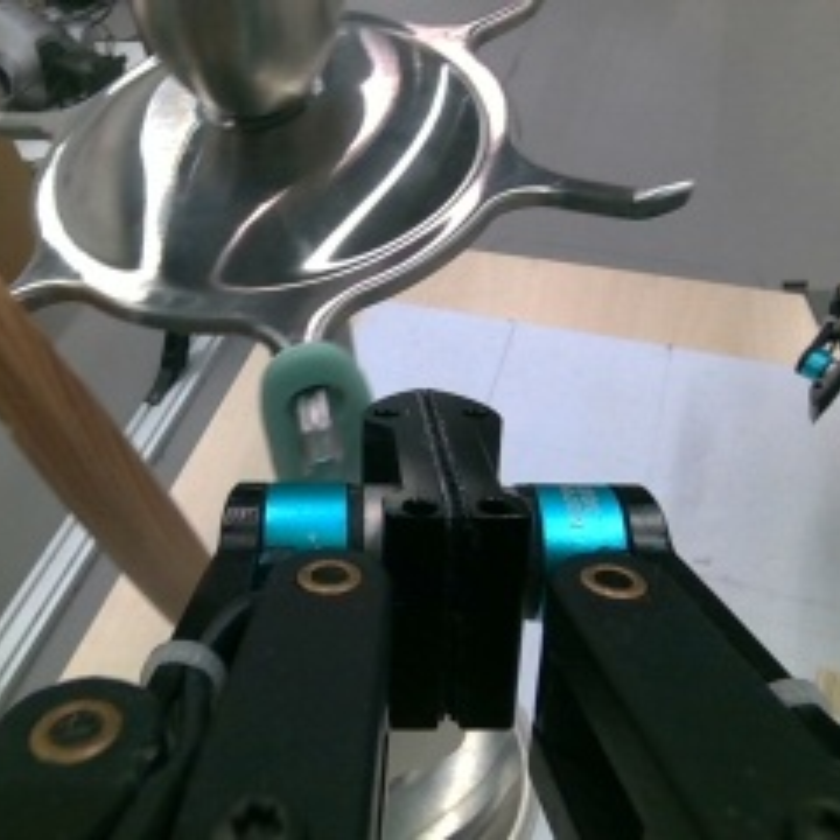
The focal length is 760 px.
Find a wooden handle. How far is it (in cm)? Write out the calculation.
Pixel: (47, 435)
Opposite edges: (29, 457), (99, 404)
Size in pixels = sqrt((99 - 29)**2 + (457 - 404)**2) = 88 px
Actual size ~ 1.6 cm
Depth = focal length * actual size / size in pixels = 760 * 1.6 / 88 = 13.8 cm
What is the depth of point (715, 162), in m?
1.736
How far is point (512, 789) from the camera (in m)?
0.412
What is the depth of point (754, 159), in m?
1.725
